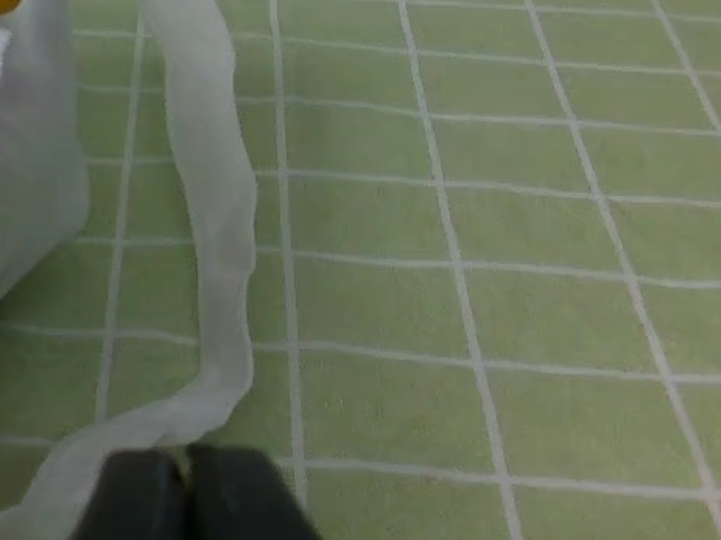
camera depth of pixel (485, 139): 463 millimetres.
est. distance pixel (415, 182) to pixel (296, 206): 41 millimetres.
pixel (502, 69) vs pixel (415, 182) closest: Pixel (415, 182).
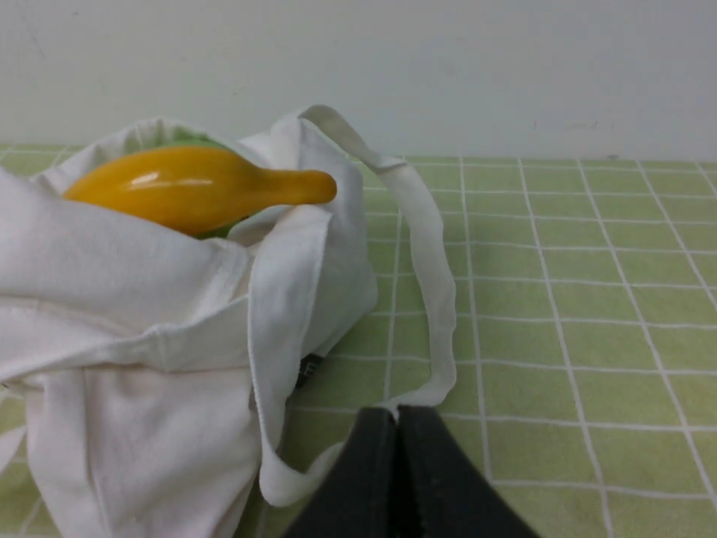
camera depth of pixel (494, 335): 379 millimetres.
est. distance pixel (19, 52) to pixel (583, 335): 473 millimetres.
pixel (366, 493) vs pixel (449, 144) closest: Pixel (366, 493).
